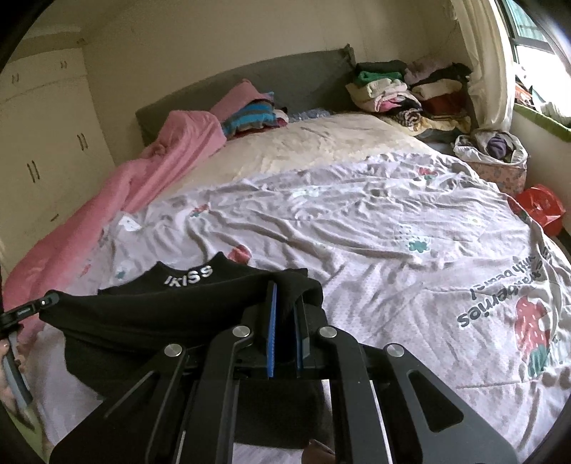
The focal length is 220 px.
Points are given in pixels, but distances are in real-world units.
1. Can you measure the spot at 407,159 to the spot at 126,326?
68.7 centimetres
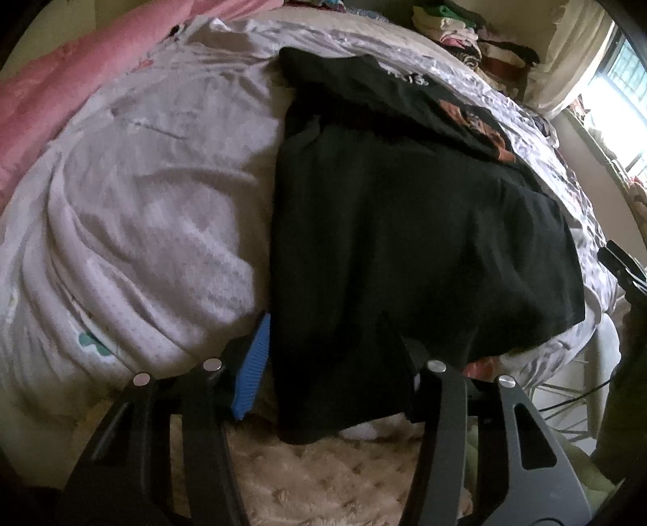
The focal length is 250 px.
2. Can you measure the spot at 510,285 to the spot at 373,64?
37.8 centimetres
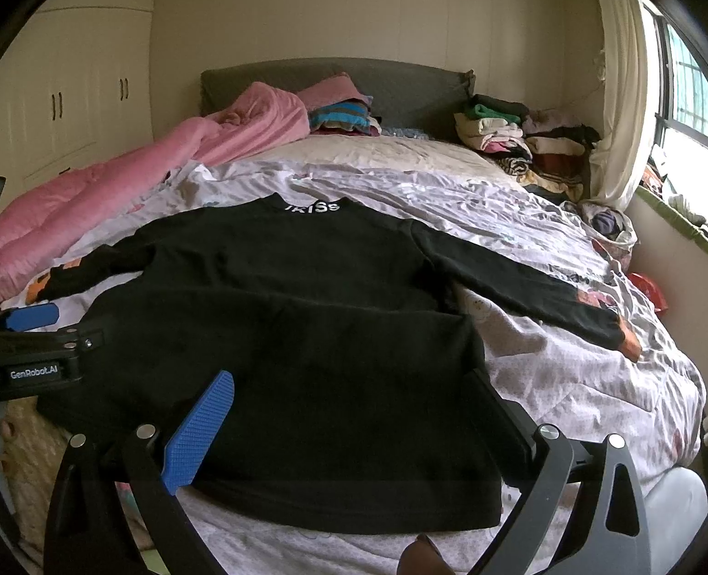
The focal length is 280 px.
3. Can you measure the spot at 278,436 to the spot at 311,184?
57.3 centimetres
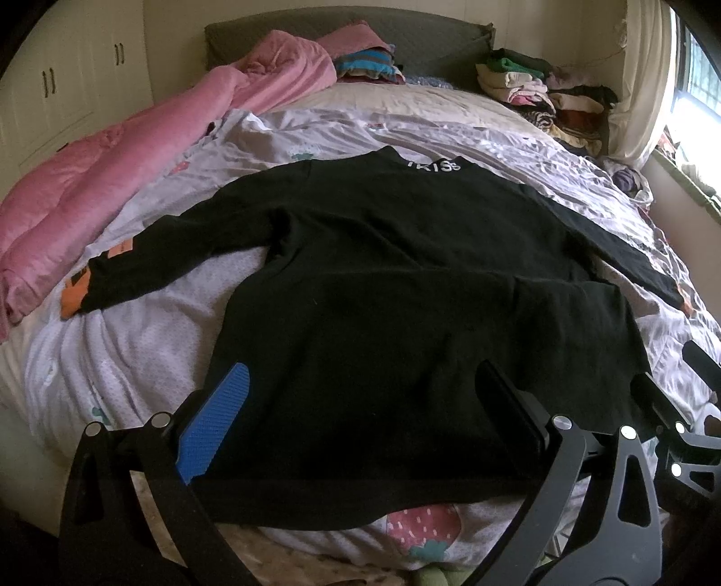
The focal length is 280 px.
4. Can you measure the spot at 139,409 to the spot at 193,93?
76.4 centimetres
